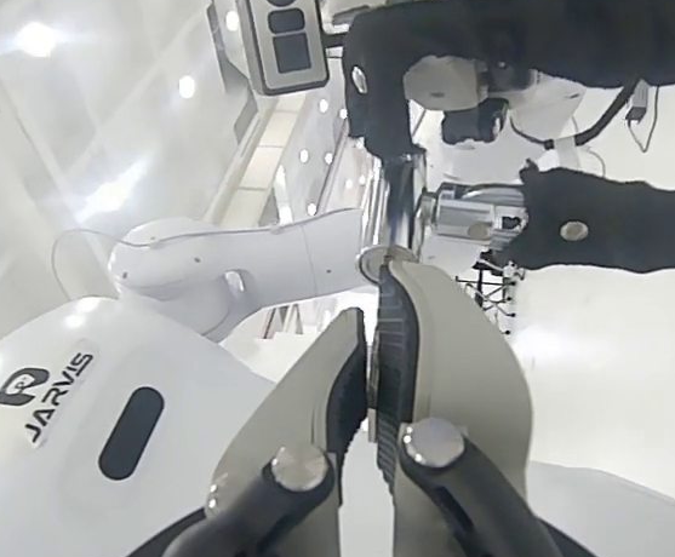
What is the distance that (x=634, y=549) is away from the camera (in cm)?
40.0

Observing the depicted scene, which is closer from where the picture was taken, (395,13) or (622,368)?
(395,13)

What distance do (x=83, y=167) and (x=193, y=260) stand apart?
3.96 metres

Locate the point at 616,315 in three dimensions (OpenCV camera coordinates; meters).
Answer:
(1.123, 0.143, 2.260)

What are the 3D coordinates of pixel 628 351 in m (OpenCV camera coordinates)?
(1.078, 0.264, 2.073)

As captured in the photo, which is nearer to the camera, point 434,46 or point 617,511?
point 434,46

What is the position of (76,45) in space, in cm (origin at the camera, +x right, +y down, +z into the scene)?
(-172.8, -158.4, 397.5)

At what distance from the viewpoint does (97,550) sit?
34.2cm

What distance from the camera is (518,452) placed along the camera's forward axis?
9.6 cm

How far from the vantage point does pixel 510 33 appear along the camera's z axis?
170 mm

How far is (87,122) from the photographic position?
413.6cm

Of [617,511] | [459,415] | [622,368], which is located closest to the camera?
[459,415]

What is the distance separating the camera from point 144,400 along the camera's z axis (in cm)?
41.2

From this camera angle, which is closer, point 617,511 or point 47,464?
point 47,464

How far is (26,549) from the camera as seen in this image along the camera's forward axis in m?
0.33

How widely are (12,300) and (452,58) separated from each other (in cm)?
401.9

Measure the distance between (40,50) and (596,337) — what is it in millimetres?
3663

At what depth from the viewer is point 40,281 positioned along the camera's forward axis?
3805 mm

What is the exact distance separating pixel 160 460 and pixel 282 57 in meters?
0.27

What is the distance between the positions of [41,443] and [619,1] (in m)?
0.38

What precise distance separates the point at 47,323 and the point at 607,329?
7.498ft

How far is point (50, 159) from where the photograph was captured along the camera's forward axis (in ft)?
12.65

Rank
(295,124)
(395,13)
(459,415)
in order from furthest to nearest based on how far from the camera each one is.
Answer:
(295,124) → (395,13) → (459,415)
